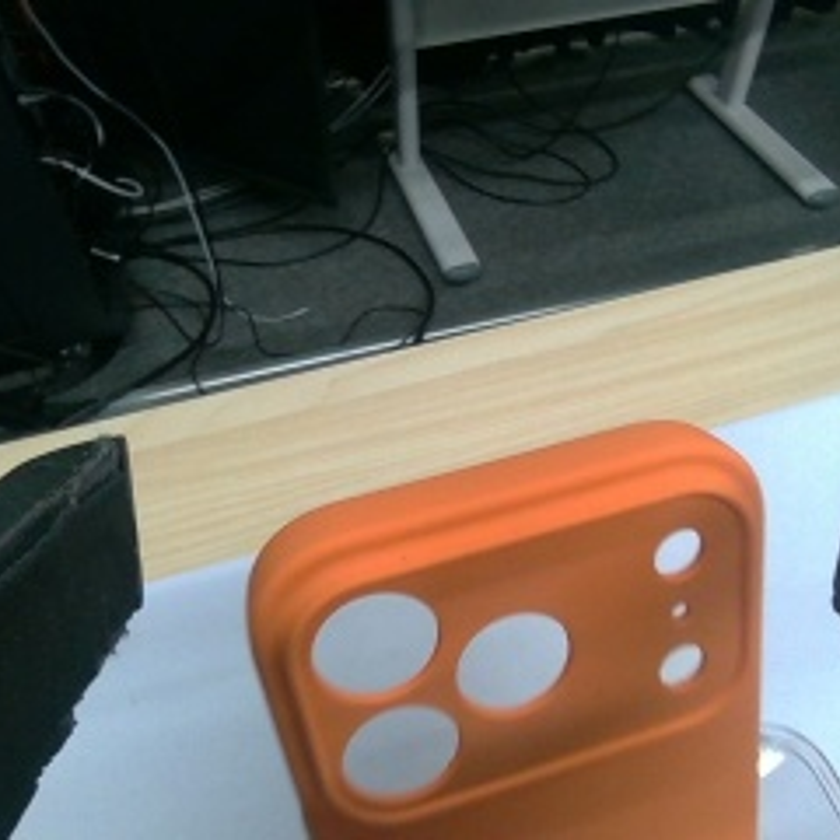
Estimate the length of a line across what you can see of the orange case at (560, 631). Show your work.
True size ≈ 7.3 cm
Edge pixels: (253, 631), (757, 631)
Apparent size = 757 - 253 = 504 px
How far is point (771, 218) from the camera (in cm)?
145.2
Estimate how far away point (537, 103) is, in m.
1.733
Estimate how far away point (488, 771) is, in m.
0.112
